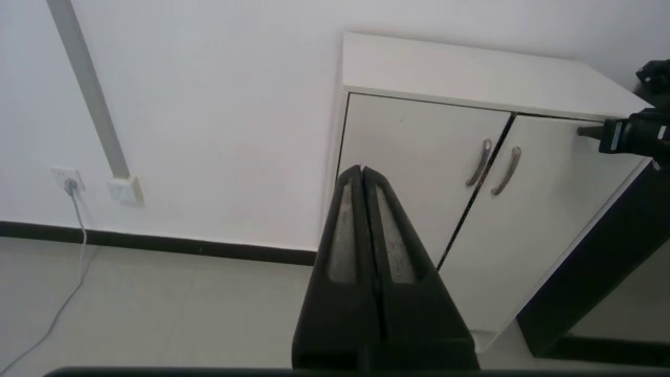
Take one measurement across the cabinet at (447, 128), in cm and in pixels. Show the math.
Actual size ≈ 50.0 cm
Edges: (344, 40), (577, 240)
Size in pixels = sqrt((577 - 344)^2 + (240 - 40)^2) = 307 px
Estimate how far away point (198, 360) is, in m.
0.75
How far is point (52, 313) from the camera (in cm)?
80.6
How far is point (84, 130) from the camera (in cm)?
71.6
